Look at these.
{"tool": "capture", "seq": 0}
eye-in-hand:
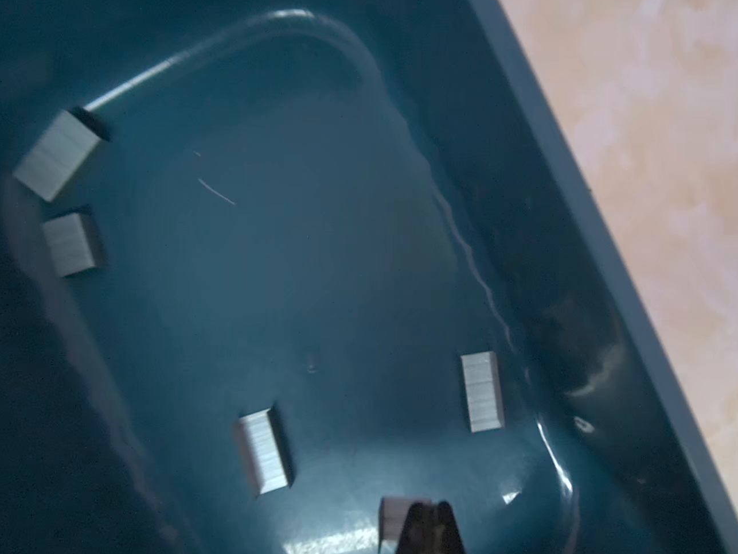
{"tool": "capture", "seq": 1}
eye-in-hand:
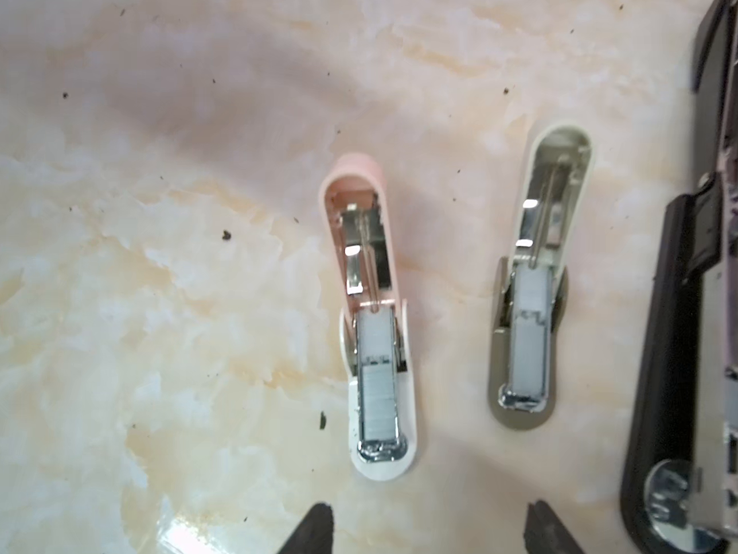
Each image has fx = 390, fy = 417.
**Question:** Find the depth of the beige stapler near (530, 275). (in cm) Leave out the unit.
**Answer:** 14.9

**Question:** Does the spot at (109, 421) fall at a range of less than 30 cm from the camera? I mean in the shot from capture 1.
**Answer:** yes

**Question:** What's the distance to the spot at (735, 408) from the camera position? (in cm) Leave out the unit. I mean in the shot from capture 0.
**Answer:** 12.5

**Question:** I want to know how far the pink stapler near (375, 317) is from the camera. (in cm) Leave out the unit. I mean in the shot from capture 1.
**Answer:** 15.3

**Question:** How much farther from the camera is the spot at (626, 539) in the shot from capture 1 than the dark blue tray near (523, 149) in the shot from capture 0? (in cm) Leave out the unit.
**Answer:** 4.4

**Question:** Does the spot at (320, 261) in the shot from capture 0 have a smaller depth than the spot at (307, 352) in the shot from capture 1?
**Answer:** yes

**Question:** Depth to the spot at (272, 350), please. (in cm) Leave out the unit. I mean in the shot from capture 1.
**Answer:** 18.1

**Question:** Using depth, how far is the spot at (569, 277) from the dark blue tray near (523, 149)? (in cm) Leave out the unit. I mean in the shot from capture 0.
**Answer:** 2.9

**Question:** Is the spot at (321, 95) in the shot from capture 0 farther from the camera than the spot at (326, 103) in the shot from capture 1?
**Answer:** no

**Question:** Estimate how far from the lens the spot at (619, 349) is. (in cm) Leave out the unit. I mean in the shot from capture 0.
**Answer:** 7.6

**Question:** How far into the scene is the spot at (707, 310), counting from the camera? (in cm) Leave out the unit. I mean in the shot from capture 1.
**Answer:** 13.0

